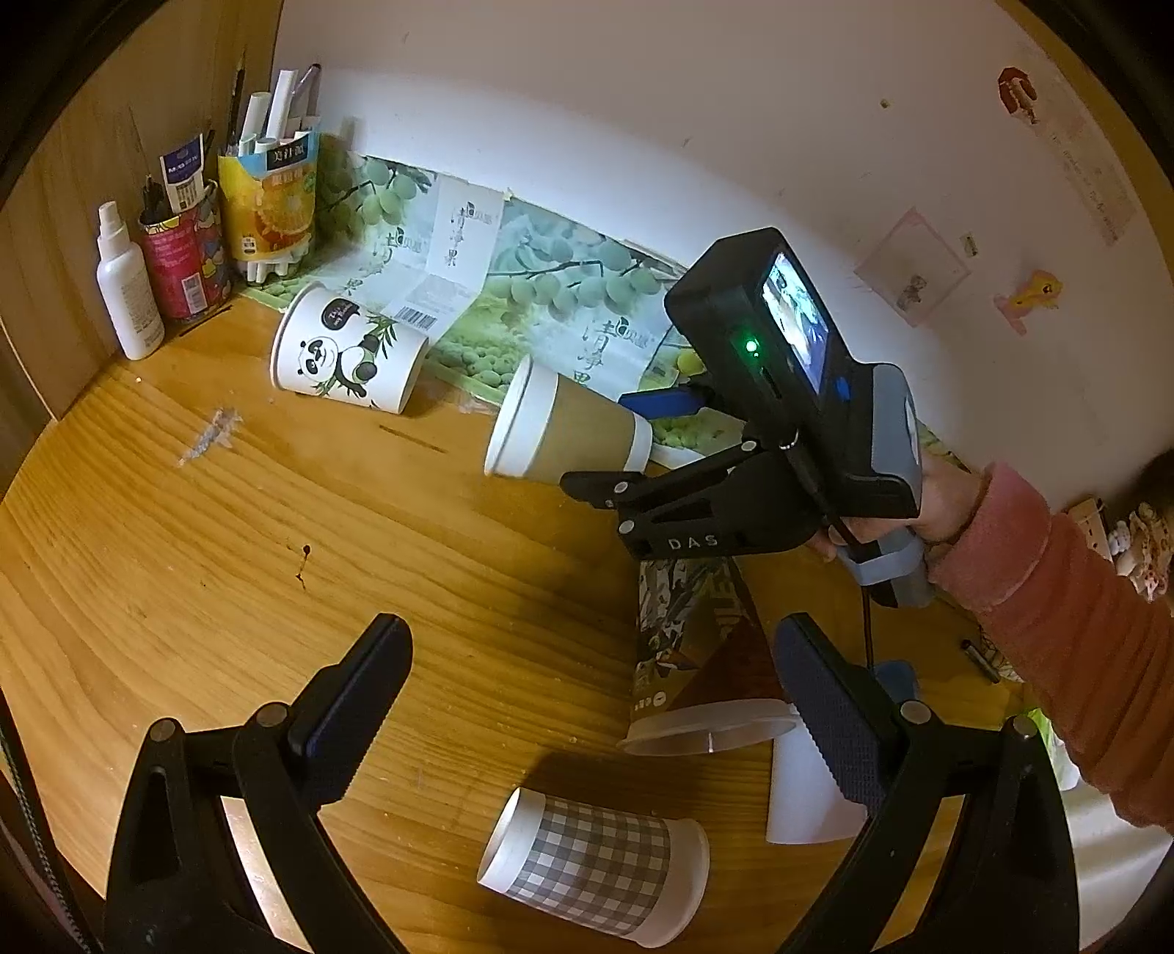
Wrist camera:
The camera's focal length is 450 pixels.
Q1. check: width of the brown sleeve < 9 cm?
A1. Yes.

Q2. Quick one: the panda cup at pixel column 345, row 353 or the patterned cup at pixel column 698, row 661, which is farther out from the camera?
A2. The panda cup.

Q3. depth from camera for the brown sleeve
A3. 23.1 cm.

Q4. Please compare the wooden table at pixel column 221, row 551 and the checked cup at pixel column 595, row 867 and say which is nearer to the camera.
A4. The checked cup.

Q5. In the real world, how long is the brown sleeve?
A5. 8.5 cm.

